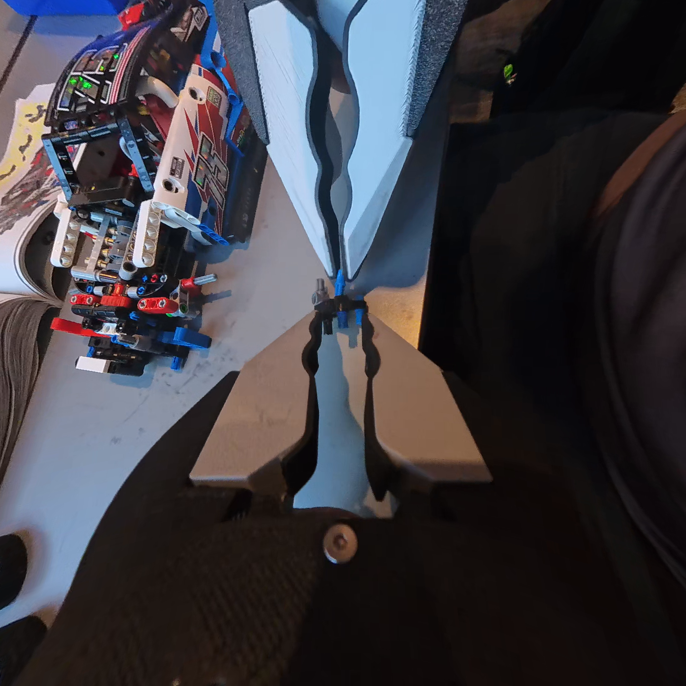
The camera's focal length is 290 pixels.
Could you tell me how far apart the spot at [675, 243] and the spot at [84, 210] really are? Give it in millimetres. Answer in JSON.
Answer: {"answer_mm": 319}
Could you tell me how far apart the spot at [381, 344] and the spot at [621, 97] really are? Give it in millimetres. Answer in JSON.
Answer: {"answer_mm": 894}
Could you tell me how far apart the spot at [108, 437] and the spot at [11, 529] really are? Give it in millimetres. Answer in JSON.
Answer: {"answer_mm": 97}
